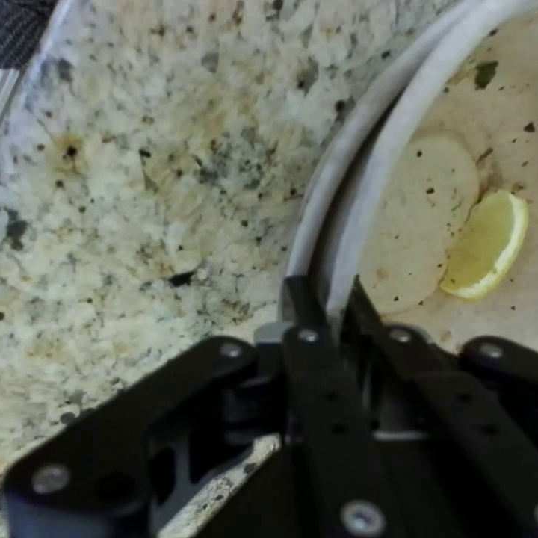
(1) Checking: how far is the lemon wedge at column 486, row 245 from my camera right now? (Unit: millimeters) Roughly is fine.
Solution: Maybe 263mm.
(2) Estimate the physical length of the lemon wedge at column 486, row 245 from the picture. (Unit: millimeters) Roughly is fine.
Solution: Best guess, 54mm.
